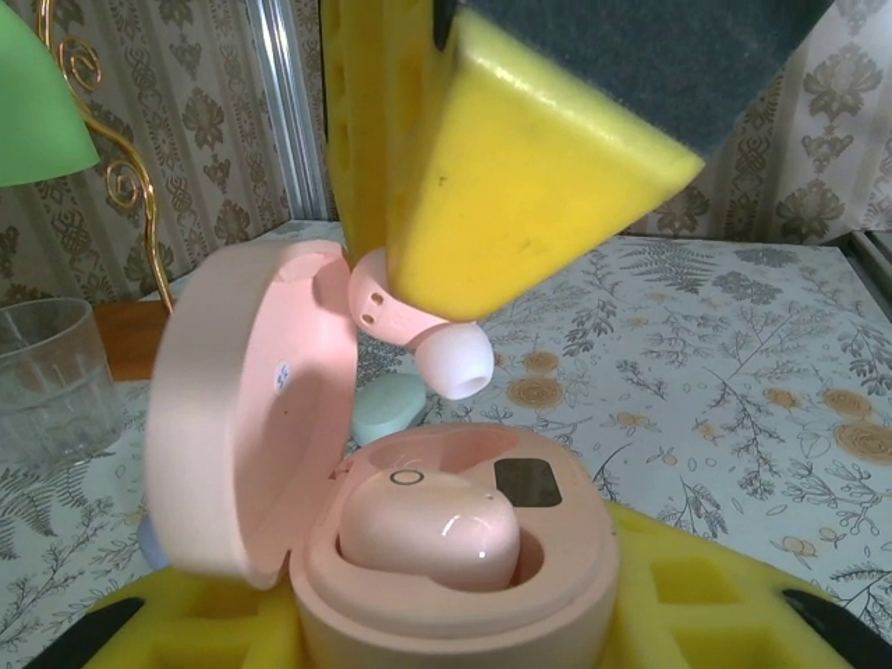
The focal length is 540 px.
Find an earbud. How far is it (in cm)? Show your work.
Location: (441, 526)
Edge pixels: (345, 506), (519, 546)
Span in pixels = sqrt((519 - 345)^2 + (546 - 506)^2) = 179 px
Actual span ≈ 2.0 cm
Distance from the camera = focal length * actual span / span in pixels = 540 * 2.0 / 179 = 6.0 cm
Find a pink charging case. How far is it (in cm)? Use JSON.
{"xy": [215, 456], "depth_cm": 4.7}
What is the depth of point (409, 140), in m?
0.07
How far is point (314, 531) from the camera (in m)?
0.06
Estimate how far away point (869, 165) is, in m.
0.58
